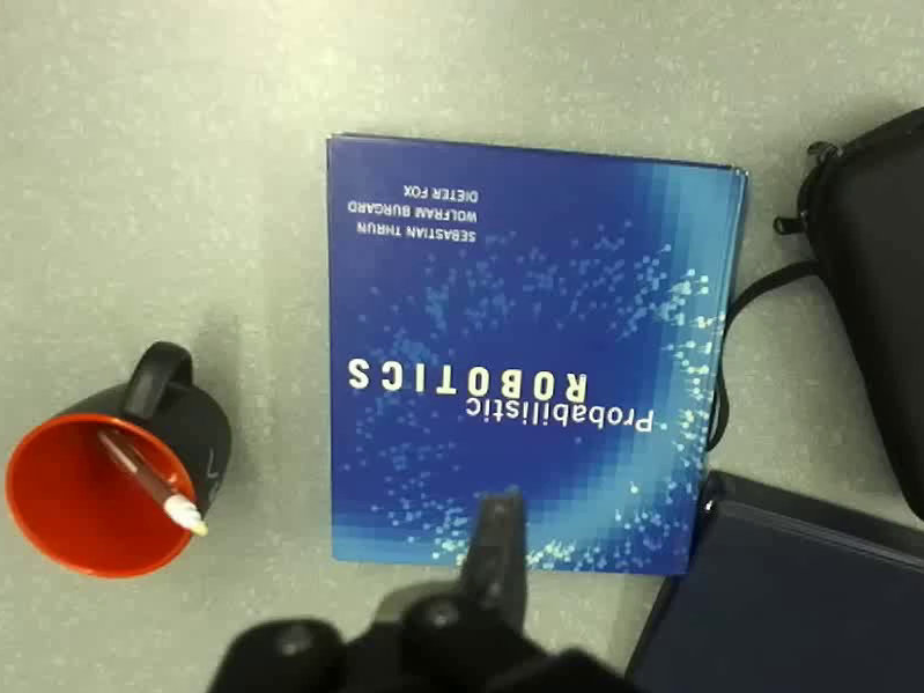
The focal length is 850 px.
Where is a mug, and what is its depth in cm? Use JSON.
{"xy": [95, 503], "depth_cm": 46.5}
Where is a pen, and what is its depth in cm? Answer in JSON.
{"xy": [152, 477], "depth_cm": 43.2}
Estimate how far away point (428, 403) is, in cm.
45.5
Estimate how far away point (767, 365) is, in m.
0.488
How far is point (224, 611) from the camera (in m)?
0.535
